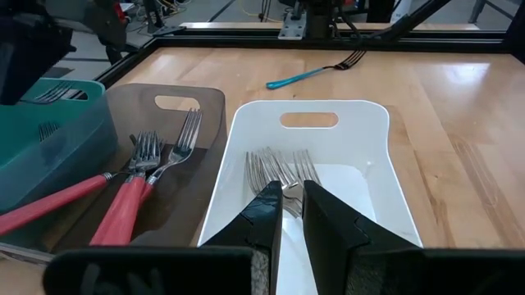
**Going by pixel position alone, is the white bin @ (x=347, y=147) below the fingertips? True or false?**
false

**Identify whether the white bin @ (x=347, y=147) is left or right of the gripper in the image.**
right

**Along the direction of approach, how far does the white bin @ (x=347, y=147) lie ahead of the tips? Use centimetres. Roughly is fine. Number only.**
17

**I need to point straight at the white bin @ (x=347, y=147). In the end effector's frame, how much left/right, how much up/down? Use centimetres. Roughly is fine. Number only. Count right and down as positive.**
[8, 4]

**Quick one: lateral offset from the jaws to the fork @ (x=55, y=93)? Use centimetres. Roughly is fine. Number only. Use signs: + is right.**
-28

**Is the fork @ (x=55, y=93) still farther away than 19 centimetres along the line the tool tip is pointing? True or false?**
true

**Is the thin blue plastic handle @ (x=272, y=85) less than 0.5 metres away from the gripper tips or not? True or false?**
true

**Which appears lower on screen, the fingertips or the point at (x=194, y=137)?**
the fingertips

